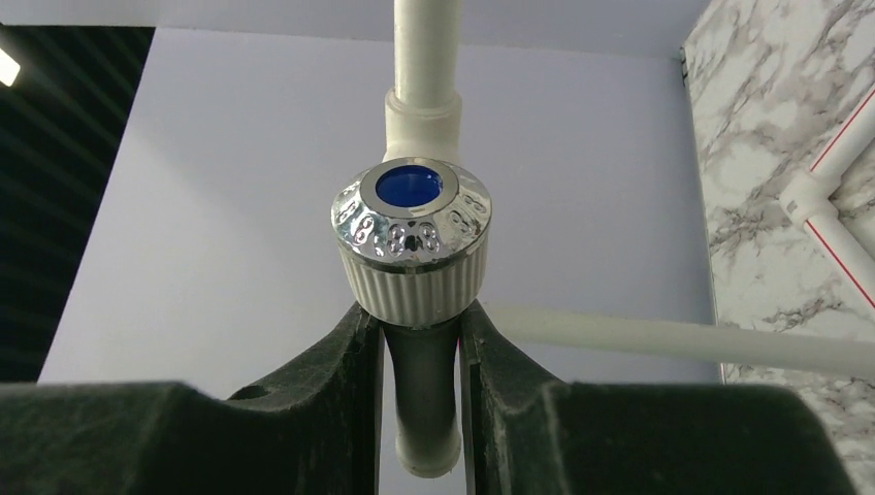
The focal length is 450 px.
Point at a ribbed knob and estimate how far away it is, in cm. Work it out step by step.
Position in the image: (411, 211)
Endpoints: (411, 158), (411, 326)
Size in pixels = 326 − 158 = 168 px
Real size ≈ 4.4 cm
Depth = focal length × real size ÷ size in pixels = 450 × 4.4 ÷ 168 = 11.8 cm
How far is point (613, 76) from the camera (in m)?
0.774
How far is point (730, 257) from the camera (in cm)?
56.6
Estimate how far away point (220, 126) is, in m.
0.740
